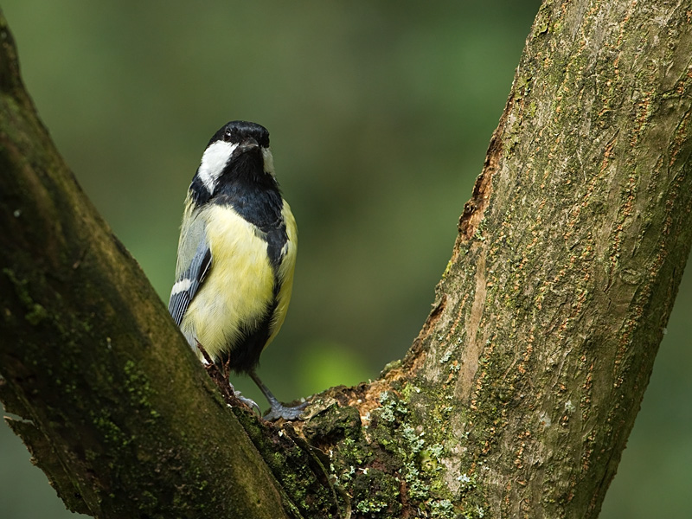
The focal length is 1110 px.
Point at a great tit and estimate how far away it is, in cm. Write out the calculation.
Location: (236, 256)
Edge pixels: (233, 121), (265, 417)
Size in the image = √((265 − 233)² + (417 − 121)²) = 298 px
Actual size ≈ 11.2 cm
Depth = focal length × actual size ÷ size in the image = 1110 × 11.2 ÷ 298 = 41.7 cm
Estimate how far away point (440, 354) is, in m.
0.335
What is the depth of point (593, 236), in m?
0.312
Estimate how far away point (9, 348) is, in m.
0.252
